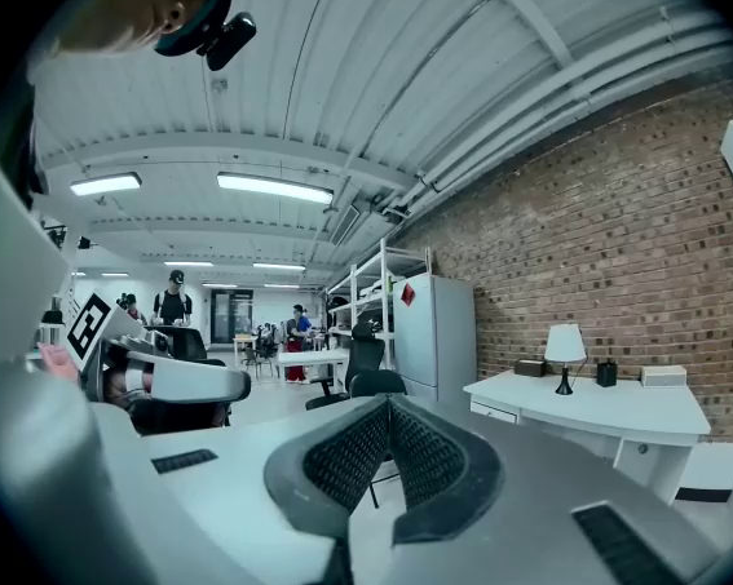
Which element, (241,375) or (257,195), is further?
(257,195)

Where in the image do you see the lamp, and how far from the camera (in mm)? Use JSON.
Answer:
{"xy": [566, 348], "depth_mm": 640}

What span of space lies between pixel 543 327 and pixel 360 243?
9.979 ft

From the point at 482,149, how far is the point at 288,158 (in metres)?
1.769

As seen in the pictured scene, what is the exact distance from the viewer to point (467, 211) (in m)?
1.766

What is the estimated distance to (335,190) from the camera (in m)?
2.483

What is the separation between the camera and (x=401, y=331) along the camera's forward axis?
1663 millimetres

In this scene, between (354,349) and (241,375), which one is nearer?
(241,375)

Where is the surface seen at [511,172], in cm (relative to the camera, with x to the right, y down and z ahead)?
(123.4, -107.5, 128.3)

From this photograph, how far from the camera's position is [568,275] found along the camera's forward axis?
0.911 metres

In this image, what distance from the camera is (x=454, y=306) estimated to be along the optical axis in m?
1.458

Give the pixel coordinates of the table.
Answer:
(592, 402)

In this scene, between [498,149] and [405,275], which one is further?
[405,275]

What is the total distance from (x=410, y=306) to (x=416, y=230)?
1422 millimetres

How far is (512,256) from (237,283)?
5394 mm

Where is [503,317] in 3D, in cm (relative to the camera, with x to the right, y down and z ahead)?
(112.0, 19.9, 136.8)

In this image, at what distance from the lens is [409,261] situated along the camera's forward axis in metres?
2.197

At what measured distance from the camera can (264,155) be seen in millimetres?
1591

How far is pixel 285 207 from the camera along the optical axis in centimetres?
285.2

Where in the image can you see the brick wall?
(592, 238)
